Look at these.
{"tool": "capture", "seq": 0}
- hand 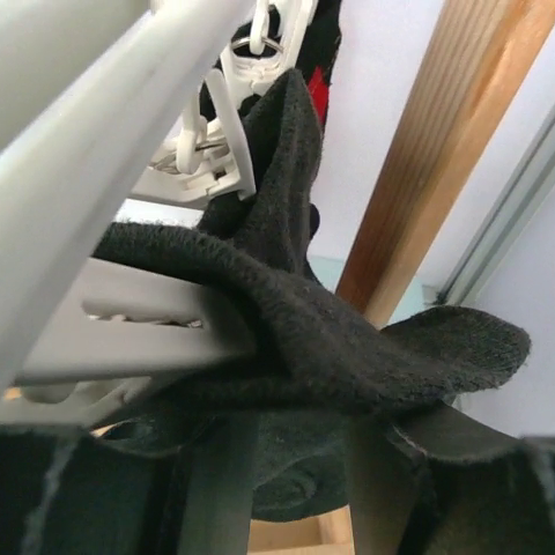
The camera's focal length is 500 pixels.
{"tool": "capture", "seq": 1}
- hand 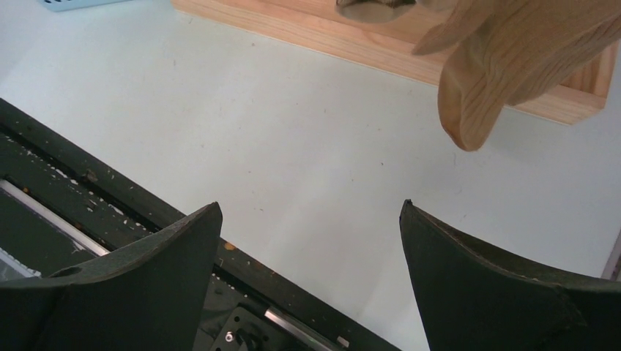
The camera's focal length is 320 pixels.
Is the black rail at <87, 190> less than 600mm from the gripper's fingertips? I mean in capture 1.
Yes.
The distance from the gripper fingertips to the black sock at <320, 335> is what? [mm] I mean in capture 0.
About 62mm.
